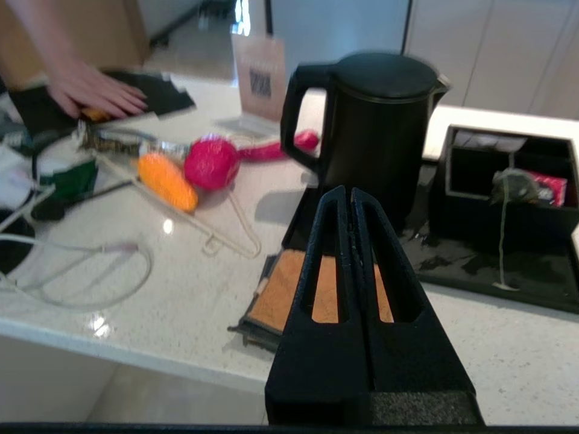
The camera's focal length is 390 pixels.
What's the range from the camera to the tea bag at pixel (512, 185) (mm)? ~442 millimetres
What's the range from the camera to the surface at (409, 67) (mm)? ~447 millimetres
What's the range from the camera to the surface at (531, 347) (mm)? ~389 millimetres
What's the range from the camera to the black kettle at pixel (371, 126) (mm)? ~431 millimetres
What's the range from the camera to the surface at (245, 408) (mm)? ~1144 millimetres
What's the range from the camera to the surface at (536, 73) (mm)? ~1713 millimetres
